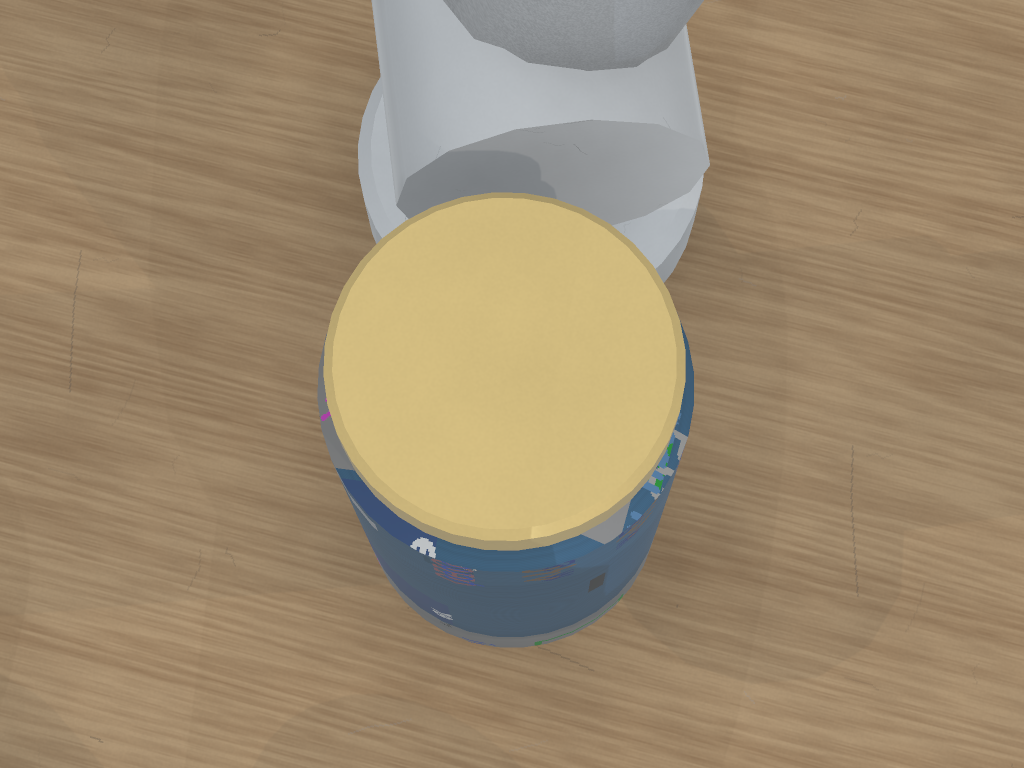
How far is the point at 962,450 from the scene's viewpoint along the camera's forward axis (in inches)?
21.04

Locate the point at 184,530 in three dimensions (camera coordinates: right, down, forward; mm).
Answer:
(-93, 41, 531)

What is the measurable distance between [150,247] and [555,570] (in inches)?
8.16

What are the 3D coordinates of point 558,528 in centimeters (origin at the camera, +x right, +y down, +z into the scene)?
(0.9, 2.9, 37.8)

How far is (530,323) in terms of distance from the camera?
1.272 ft

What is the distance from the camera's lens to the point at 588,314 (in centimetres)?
38.8

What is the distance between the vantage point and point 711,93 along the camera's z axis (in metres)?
0.564

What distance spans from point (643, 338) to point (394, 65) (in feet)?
0.314

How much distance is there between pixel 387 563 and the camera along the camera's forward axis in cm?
46.2

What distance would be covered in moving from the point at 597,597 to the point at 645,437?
99 millimetres

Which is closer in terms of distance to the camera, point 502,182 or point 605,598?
point 502,182

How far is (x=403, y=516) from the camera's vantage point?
38.6 centimetres

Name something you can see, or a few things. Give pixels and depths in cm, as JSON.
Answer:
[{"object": "jar", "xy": [507, 413], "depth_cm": 38.3}]

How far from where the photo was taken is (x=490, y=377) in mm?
385

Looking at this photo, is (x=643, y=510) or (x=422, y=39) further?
(x=422, y=39)

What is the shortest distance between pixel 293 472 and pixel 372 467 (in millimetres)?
159

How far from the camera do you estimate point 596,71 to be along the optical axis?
412mm

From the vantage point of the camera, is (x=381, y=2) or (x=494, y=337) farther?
(x=381, y=2)
